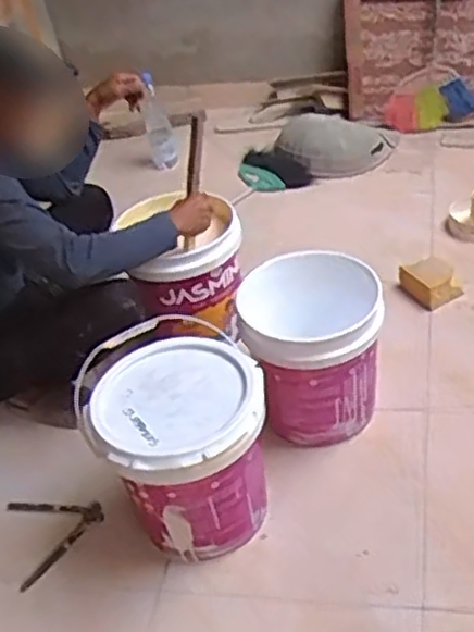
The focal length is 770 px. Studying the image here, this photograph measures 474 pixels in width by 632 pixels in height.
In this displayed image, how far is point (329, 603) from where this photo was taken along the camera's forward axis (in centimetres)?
142.8

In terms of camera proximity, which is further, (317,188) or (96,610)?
(317,188)

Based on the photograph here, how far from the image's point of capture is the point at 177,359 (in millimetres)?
1484

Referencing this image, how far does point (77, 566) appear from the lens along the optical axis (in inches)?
61.46

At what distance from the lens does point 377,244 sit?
2.379m

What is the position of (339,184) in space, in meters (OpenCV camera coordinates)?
(0.354, -0.442, 2.608)

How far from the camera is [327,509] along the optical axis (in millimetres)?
1569

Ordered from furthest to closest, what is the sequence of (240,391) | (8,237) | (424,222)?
(424,222), (8,237), (240,391)

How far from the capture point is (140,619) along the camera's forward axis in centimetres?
147.6

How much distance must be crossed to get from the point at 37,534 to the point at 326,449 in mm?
629

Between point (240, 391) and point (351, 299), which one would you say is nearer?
point (240, 391)

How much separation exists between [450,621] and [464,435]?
451 mm

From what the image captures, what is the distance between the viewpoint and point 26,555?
5.212 ft

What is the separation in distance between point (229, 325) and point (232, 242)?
0.729 feet

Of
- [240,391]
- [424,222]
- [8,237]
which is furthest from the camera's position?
[424,222]

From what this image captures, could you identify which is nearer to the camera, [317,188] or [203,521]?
[203,521]

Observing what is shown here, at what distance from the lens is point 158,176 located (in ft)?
9.395

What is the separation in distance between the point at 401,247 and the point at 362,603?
1.224m

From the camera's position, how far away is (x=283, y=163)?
2645mm

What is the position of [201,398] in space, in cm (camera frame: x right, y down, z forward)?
(-6.0, 15.1, 141.0)

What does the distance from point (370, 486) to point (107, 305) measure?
26.75 inches

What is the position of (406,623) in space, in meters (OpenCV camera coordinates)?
(0.309, 0.560, 1.363)

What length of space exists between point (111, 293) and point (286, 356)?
1.356ft
